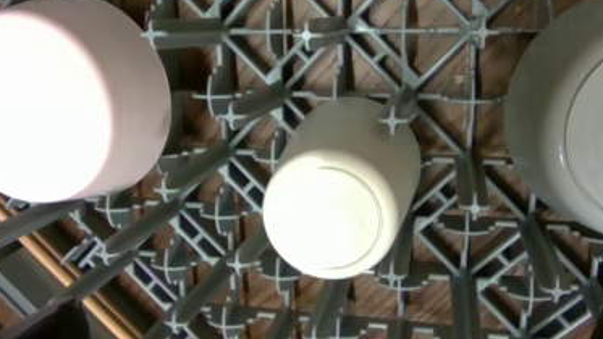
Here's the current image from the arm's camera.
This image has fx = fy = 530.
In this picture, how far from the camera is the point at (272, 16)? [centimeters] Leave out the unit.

30

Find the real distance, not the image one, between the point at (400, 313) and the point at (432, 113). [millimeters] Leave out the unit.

131

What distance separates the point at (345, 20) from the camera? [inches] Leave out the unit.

12

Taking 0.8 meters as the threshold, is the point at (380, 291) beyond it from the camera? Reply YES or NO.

NO

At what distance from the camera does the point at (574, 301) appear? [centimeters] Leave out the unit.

31

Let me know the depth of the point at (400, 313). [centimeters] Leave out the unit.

34

